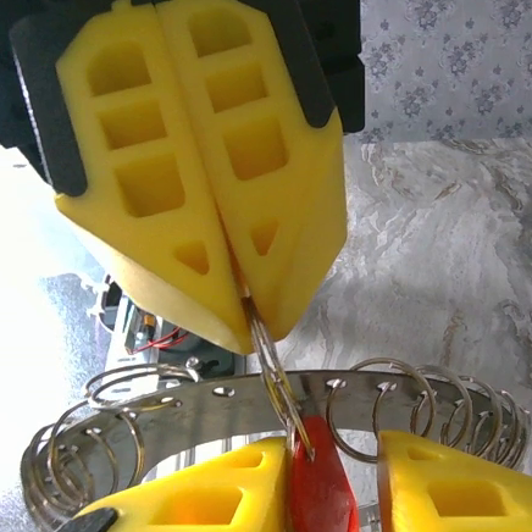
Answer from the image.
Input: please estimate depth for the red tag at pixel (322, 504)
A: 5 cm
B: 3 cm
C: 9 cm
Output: C
